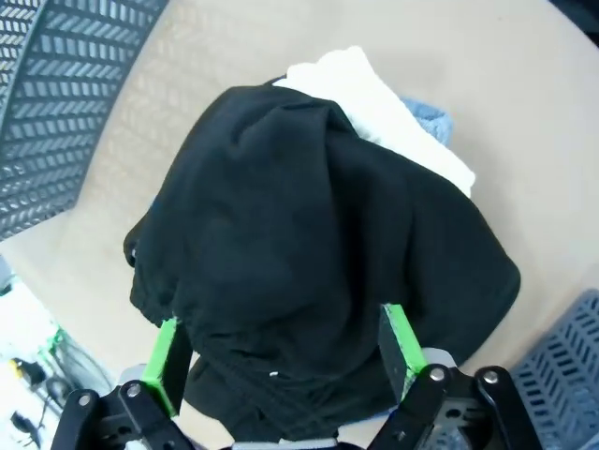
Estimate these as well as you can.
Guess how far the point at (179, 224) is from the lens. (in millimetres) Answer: About 154 mm from the camera.
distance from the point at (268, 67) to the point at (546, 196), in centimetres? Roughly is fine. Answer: roughly 23 cm
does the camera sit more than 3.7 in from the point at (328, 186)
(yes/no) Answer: yes
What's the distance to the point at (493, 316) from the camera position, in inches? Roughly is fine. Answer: 7 in.
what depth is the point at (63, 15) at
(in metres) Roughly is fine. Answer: The point at (63, 15) sits about 0.15 m away.
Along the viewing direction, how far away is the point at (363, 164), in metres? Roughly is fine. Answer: Looks like 0.13 m.
